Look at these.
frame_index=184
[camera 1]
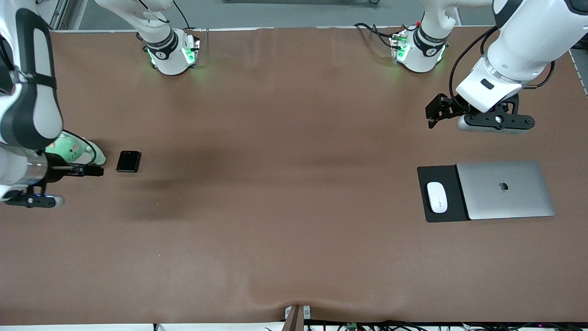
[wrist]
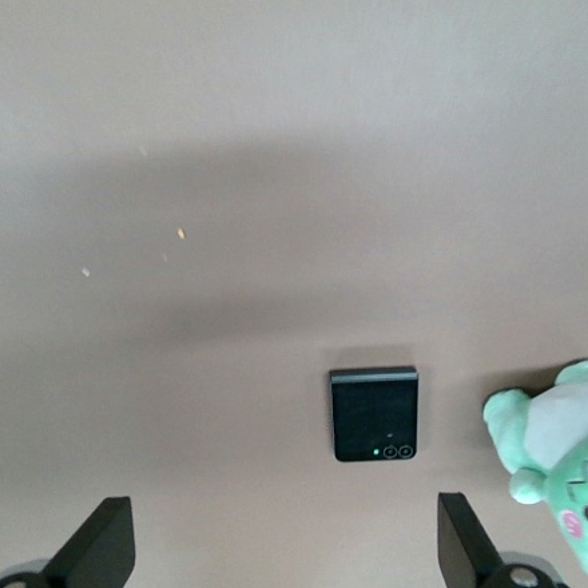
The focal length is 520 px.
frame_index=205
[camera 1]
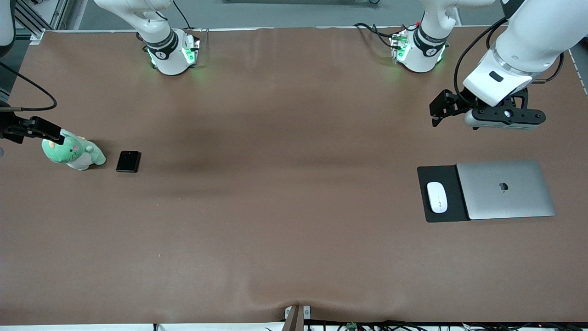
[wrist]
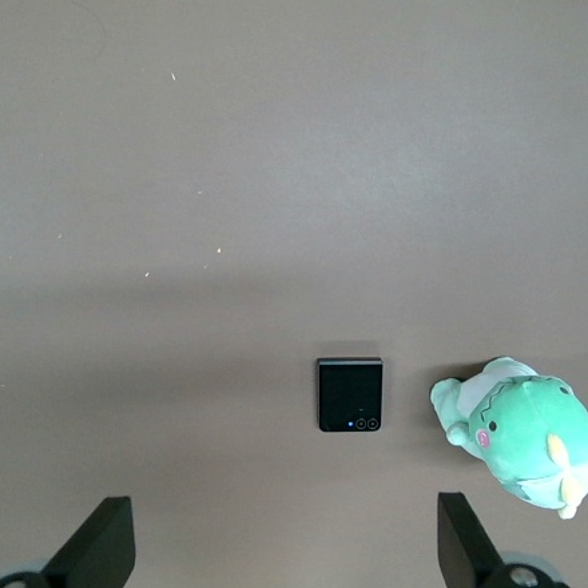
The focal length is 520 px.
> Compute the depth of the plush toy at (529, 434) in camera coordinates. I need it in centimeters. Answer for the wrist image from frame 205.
Estimated at 41.4 centimetres.
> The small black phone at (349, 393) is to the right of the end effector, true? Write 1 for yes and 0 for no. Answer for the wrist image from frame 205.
1
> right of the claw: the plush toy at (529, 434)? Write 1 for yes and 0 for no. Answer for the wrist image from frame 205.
1
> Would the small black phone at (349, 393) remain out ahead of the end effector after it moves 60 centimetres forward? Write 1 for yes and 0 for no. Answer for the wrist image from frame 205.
0
